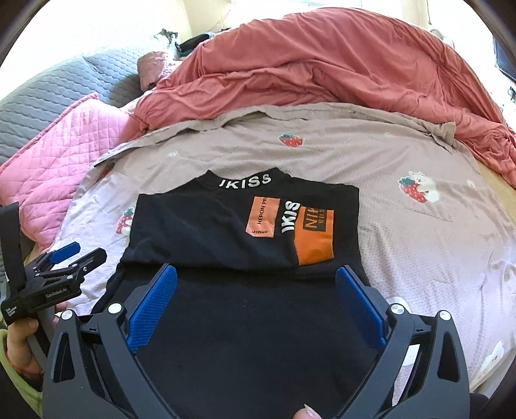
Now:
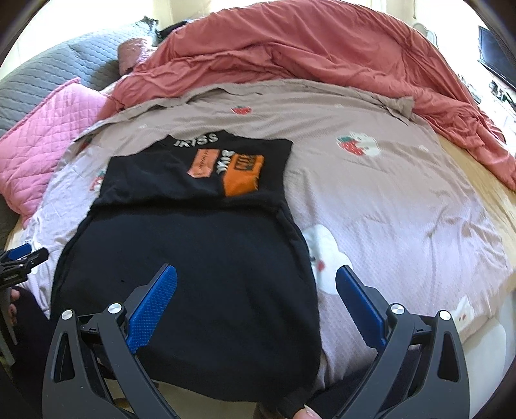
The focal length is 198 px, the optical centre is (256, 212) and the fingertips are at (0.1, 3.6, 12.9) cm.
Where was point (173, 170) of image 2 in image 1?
[227, 227]
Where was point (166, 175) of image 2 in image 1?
[218, 232]
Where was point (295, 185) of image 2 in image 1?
[368, 245]
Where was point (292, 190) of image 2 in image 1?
[366, 253]
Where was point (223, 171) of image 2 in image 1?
[290, 230]
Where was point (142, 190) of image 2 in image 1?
[188, 252]
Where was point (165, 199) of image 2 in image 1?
[221, 268]
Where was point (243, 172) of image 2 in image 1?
[315, 233]
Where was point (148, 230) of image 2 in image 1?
[203, 305]
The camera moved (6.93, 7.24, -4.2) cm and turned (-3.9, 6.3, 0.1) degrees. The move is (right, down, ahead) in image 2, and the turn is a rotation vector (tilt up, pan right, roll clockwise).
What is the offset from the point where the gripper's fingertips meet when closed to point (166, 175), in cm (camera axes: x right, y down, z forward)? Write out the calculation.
Match in image 1: (218, 232)
Lens distortion: too large to triangulate
Depth by eye ≈ 30.7 cm
Right of the camera ≈ -15.1 cm
Down from the camera ≈ -6.2 cm
From the fingertips = (right, down, depth) − fingertips = (-15.1, -6.2, 30.7) − (0.1, 3.6, 12.9) = (-15.2, -9.8, 17.8) cm
Is that point where the fingertips would close? no
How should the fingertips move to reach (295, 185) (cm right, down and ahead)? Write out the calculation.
Match in image 1: (368, 245)
Lens distortion: too large to triangulate
Depth by eye ≈ 30.3 cm
Right of the camera = (x − centre x) × depth / focal length = (295 − 256) × 30.3 / 198 = 6.0 cm
Down from the camera = (y − centre y) × depth / focal length = (185 − 212) × 30.3 / 198 = -4.1 cm
From the fingertips = (right, down, depth) − fingertips = (6.0, -4.1, 30.3) − (0.1, 3.6, 12.9) = (5.9, -7.7, 17.4) cm
Is that point where the fingertips would close? no
